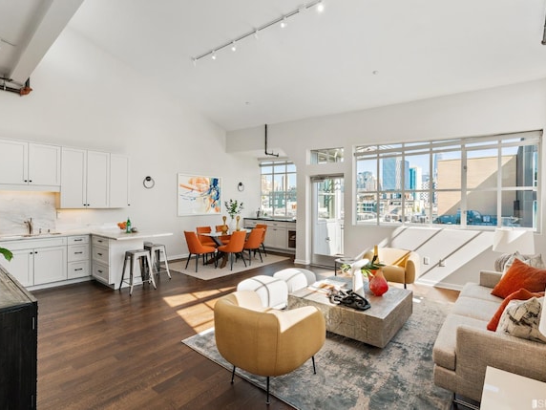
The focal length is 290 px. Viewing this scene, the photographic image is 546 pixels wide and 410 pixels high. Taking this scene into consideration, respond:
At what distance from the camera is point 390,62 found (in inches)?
175

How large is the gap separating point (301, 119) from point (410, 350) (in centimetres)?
528

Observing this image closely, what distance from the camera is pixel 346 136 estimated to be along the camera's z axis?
241 inches

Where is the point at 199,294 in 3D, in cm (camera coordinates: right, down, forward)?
(-113, 139, 461)

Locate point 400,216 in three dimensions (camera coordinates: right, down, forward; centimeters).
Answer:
(247, 22, 565)

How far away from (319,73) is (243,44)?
1.35 m

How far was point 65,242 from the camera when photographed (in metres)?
5.11

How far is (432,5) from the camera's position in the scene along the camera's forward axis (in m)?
3.37

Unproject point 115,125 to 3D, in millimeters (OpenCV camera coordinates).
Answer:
(-3263, -1650, 6220)

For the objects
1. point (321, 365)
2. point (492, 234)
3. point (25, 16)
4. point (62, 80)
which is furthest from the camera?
point (62, 80)

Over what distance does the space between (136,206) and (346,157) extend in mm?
4656

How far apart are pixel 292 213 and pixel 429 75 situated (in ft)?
17.6

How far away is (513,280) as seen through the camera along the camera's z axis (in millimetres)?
3006

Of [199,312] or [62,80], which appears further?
[62,80]

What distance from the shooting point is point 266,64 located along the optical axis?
17.2ft

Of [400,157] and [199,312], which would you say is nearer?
[199,312]

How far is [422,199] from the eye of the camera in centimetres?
539

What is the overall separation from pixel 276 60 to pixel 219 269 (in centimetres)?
415

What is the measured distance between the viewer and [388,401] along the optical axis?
2138mm

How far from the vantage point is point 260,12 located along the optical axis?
4092 millimetres

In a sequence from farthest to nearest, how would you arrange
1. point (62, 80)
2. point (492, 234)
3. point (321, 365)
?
point (62, 80), point (492, 234), point (321, 365)

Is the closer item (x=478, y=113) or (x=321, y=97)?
(x=478, y=113)

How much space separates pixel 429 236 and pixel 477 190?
3.54ft
